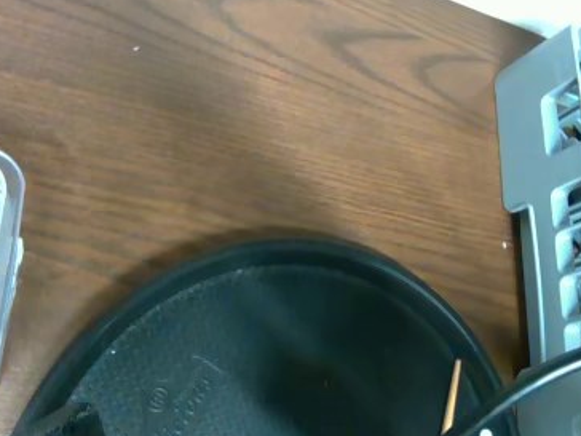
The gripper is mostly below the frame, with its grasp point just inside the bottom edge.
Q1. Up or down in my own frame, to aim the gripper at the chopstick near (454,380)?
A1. down

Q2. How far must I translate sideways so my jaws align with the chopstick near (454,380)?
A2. right: 8.5 centimeters

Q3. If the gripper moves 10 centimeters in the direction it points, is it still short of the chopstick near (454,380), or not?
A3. yep

